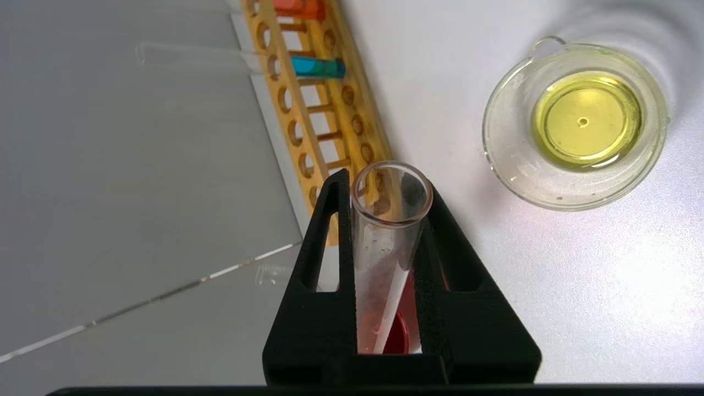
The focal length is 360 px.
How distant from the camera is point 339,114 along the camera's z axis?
35.6 cm

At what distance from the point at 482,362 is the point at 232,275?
417 millimetres

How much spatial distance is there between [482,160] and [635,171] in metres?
0.09

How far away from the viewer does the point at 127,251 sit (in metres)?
0.38

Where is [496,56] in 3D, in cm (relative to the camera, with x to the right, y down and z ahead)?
(10.1, -9.4, 24.0)

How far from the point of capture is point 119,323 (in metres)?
0.36

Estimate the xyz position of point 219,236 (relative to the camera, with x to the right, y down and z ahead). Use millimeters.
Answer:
(-159, 51, 437)

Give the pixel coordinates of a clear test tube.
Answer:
[385,247]

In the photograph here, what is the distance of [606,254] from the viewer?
0.22 m

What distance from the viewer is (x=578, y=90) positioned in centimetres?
20.8

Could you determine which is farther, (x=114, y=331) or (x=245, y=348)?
(x=245, y=348)

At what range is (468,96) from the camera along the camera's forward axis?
0.26 meters

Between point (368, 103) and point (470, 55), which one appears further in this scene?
point (368, 103)

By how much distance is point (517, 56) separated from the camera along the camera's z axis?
9.04 inches

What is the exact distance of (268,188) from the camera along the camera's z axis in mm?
488

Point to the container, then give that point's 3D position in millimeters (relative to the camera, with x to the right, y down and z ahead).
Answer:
(506, 148), at (112, -33, 250)

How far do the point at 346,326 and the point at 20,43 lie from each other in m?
0.47

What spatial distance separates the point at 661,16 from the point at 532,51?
0.06 m

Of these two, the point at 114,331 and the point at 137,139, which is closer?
the point at 114,331
